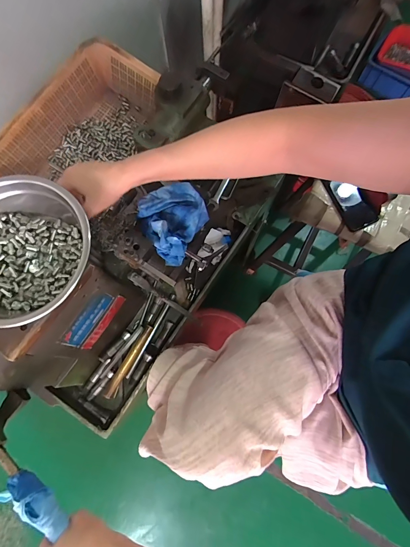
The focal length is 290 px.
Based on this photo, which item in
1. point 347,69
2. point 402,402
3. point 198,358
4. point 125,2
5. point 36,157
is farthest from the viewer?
point 125,2

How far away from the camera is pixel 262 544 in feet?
3.89

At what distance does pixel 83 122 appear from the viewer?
27.73 inches

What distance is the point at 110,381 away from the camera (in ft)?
1.97

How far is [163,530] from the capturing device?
46.43 inches

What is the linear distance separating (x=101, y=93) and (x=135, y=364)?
0.65 m

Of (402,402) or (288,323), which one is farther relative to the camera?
(288,323)

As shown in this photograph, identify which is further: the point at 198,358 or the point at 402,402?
the point at 198,358

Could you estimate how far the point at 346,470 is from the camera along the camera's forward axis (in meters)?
0.42

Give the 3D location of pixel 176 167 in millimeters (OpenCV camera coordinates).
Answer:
(-35, -130, 361)

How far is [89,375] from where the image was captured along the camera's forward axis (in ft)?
2.01

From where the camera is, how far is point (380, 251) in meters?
0.68

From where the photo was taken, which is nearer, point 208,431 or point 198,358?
point 208,431

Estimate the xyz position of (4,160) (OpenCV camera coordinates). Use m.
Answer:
(-0.418, -0.235, 0.610)

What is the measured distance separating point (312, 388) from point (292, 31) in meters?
0.85

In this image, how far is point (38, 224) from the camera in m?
0.38

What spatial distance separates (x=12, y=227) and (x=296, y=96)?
0.73m

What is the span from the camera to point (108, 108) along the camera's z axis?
2.383 feet

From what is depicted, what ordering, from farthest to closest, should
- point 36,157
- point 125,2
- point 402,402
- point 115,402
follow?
point 125,2
point 36,157
point 115,402
point 402,402

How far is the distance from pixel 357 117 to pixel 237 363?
1.073ft

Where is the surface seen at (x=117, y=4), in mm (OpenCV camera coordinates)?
(-311, -960, 1046)

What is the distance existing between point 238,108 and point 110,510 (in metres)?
1.60

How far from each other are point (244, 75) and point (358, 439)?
0.90 metres
